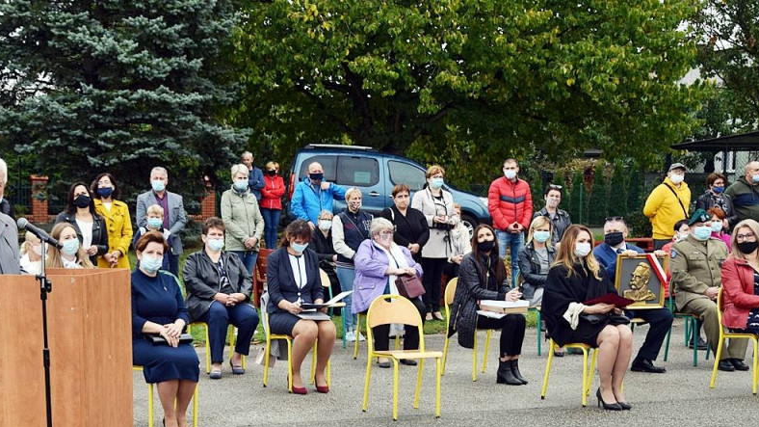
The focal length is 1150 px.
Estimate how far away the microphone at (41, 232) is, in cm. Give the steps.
Edge pixels: (16, 221), (62, 245)
True size across the view ≈ 25.6 cm
Size in pixels = √((62 − 16)² + (245 − 221)²) = 52 px
Distance from the camera = focal length × true size / size in pixels = 1150 × 25.6 / 52 = 566.2 cm
